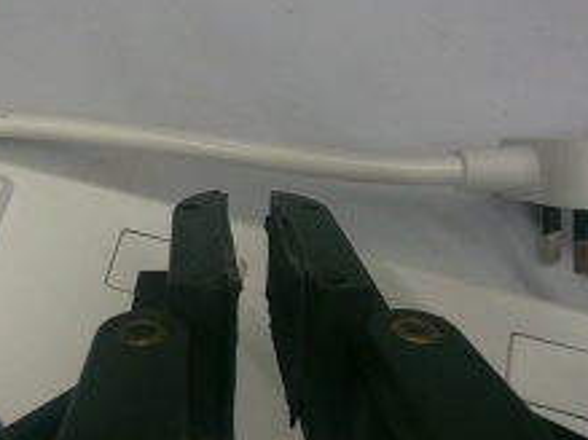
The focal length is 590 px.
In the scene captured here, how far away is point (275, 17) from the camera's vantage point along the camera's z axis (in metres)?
0.182

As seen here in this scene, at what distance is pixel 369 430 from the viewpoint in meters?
0.070

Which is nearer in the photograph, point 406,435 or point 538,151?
point 406,435

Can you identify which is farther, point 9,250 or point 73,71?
point 73,71

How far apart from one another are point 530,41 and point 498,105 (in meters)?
0.025

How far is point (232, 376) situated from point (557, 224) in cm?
11.7

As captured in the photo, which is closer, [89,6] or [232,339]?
[232,339]

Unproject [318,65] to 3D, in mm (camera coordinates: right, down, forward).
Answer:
(7, -47, 179)

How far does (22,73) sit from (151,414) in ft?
0.476

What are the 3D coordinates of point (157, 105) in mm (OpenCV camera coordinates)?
(-41, -34, 169)

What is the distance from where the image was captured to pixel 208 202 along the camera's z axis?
9.5 cm

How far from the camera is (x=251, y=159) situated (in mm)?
144

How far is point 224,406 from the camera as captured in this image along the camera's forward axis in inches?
3.01

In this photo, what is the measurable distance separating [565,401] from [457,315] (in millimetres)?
26

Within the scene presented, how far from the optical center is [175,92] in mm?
171

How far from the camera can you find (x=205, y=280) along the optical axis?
7.5 cm

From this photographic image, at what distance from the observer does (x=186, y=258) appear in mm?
79

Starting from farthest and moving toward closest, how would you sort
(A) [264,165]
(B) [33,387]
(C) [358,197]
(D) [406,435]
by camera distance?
(C) [358,197], (A) [264,165], (B) [33,387], (D) [406,435]

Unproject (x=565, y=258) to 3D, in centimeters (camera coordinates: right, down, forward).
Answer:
(7.1, 1.0, 16.9)

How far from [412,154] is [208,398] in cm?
11.5

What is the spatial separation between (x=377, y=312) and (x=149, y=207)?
7.5 centimetres

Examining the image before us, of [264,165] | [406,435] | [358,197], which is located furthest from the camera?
[358,197]

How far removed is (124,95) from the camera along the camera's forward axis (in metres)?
0.169
